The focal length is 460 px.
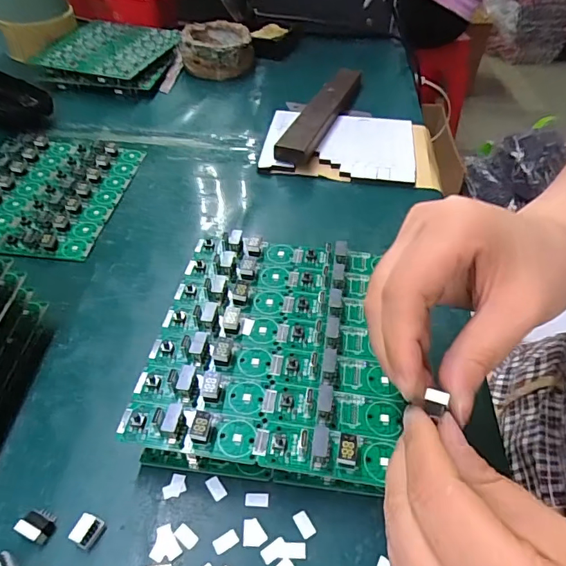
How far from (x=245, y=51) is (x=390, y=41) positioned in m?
0.23

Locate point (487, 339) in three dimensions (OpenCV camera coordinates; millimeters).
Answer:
(81, 22, 180)

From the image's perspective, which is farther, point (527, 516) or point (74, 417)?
point (74, 417)

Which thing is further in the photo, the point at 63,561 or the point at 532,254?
the point at 63,561

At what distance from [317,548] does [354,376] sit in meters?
0.08

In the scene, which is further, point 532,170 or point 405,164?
point 532,170

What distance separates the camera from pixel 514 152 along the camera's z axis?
1.11m

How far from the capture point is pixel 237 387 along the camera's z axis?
0.24 meters

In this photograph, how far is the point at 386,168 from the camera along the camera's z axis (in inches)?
16.32

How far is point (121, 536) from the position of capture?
213 millimetres

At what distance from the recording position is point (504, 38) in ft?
7.80

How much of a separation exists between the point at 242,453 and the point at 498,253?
14.1 cm

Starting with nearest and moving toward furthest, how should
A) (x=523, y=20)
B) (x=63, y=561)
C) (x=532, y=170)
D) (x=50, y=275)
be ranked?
(x=63, y=561) → (x=50, y=275) → (x=532, y=170) → (x=523, y=20)

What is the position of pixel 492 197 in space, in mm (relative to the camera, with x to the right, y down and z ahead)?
(523, -214, 1141)

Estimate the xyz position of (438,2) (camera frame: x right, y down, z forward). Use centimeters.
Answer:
(42.1, -76.0, 124.0)

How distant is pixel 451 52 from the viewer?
1.41m

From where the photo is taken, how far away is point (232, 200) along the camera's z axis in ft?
1.28

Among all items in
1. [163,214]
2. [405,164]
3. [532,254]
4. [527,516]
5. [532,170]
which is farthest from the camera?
[532,170]

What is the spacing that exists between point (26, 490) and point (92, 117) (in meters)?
0.38

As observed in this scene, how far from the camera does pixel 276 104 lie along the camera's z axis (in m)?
0.51

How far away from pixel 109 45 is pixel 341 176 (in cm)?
34.2

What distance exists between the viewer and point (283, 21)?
617 mm

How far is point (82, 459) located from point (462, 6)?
1.50m
